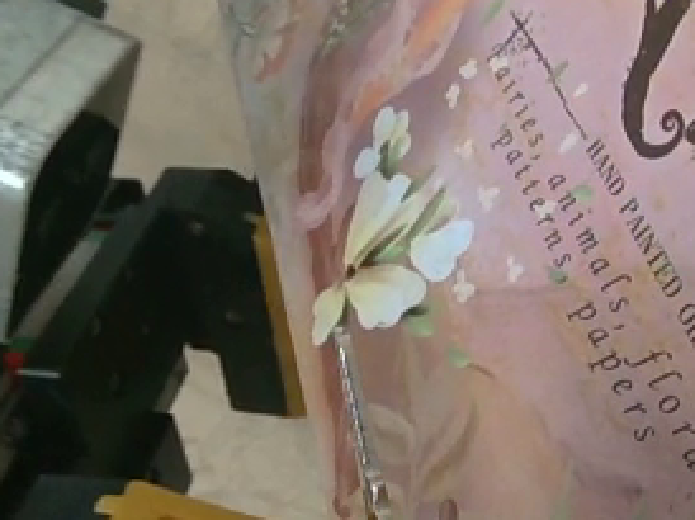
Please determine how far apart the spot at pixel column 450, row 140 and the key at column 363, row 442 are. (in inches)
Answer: ~1.6 inches
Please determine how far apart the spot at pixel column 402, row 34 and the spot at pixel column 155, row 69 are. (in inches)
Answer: ~14.3 inches
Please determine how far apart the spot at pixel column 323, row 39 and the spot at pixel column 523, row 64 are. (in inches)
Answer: ~2.2 inches
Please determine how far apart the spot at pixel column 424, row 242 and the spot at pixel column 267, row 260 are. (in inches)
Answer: ~3.7 inches
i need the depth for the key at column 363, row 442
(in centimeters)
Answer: ~13.2 centimeters
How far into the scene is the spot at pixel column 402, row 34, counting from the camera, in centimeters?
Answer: ~15.2 centimeters
